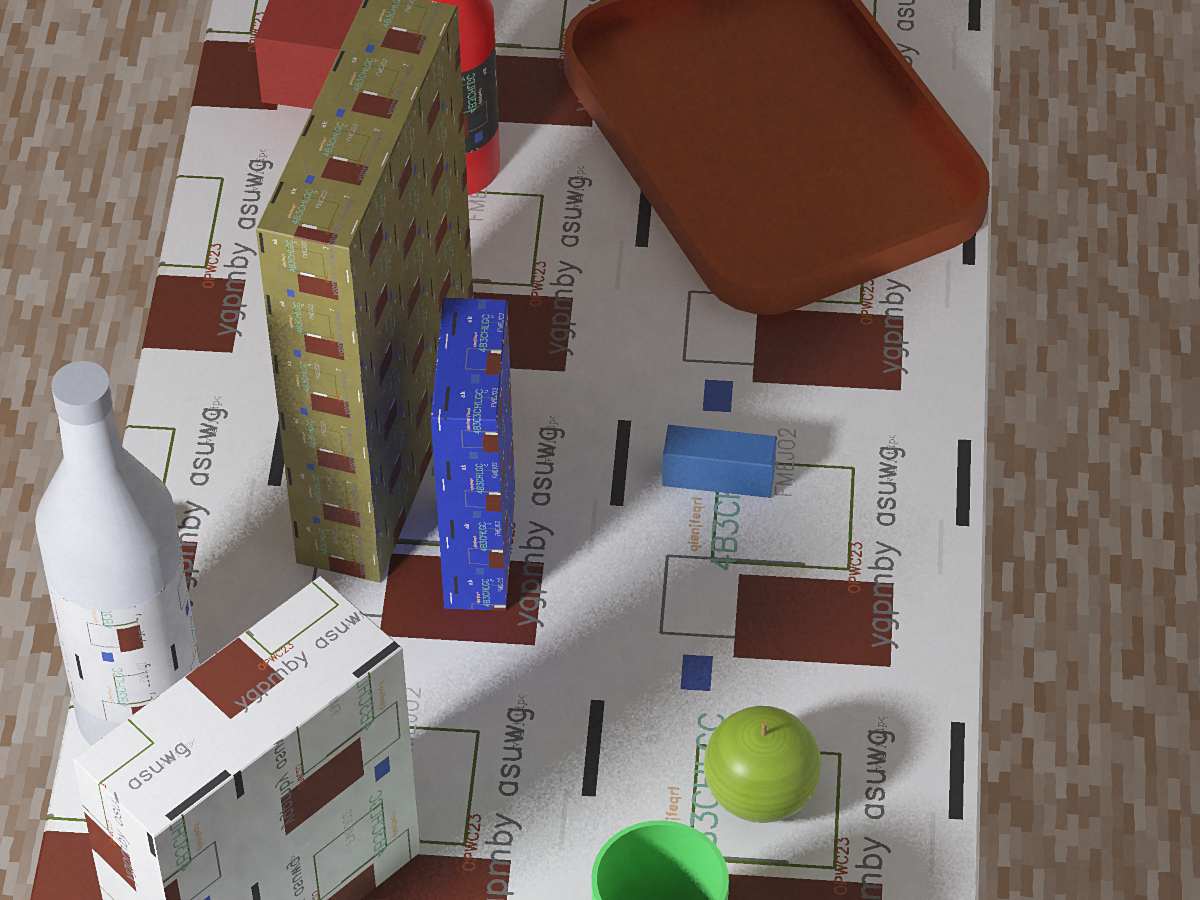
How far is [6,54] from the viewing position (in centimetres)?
366.1

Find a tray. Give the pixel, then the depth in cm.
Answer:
[777,141], 243.7 cm

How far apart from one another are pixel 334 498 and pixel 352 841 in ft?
0.754

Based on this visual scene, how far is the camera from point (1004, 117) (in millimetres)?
3597

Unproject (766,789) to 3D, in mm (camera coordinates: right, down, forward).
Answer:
(93, 190, 2069)

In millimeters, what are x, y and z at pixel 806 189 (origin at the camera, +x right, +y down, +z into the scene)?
(135, -170, 2410)

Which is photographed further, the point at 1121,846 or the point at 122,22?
the point at 122,22

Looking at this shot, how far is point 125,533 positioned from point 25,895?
1.141 metres

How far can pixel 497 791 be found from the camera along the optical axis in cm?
212.7

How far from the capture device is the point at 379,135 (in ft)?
6.666

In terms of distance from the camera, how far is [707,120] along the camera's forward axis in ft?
8.035

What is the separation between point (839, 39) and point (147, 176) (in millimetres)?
1220

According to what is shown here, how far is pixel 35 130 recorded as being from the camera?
3.596 m

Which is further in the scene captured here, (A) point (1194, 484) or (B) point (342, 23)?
(A) point (1194, 484)

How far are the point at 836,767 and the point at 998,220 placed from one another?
145.7 centimetres

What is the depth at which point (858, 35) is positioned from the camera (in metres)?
2.497

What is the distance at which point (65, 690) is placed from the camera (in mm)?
3187

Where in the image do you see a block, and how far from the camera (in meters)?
(719, 461), 2.235 meters

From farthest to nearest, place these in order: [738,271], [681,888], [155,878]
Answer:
1. [738,271]
2. [681,888]
3. [155,878]
